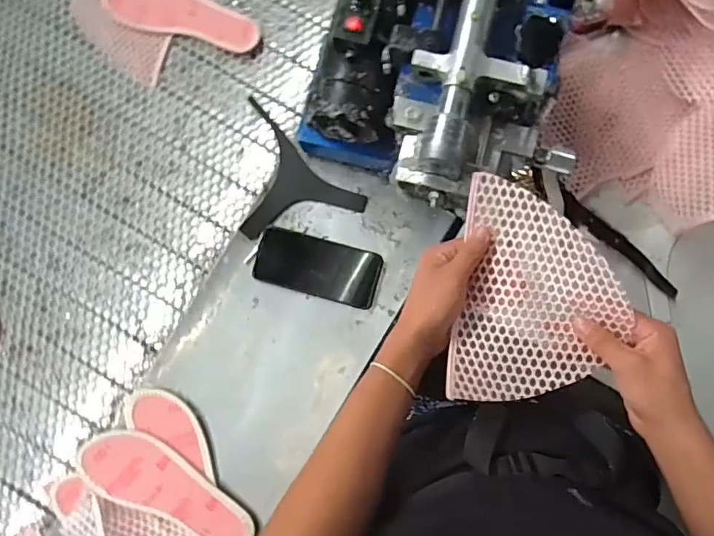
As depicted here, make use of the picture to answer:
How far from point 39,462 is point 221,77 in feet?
1.982

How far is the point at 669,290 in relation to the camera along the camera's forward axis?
2.046 ft

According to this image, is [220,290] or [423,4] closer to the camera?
[423,4]

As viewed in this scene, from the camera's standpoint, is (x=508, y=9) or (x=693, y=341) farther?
(x=693, y=341)

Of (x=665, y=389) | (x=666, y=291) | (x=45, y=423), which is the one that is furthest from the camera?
(x=45, y=423)

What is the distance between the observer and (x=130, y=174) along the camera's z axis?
771 mm

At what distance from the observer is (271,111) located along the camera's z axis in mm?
755

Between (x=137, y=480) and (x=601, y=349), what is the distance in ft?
1.926

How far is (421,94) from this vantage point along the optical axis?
0.498m

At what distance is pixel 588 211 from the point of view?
65.0 cm

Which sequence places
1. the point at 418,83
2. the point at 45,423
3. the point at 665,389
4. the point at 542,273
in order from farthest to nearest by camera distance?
the point at 45,423, the point at 418,83, the point at 542,273, the point at 665,389

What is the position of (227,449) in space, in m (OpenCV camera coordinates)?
(-0.173, 0.245, 0.672)

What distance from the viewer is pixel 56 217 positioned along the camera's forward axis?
2.534 ft

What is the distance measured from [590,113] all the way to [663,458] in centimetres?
47.3

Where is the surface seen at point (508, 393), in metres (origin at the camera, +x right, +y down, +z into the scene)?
(0.138, 0.115, 0.433)

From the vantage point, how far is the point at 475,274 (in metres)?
0.466

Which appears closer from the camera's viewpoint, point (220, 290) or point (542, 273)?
point (542, 273)

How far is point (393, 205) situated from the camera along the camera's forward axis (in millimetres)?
689

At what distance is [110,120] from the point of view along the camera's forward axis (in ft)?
2.564

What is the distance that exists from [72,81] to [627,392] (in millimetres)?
842

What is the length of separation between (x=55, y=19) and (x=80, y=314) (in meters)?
0.438

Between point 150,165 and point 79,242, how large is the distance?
15.0cm

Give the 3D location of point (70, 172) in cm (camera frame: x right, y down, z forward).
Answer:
(-41.1, -13.5, 78.1)
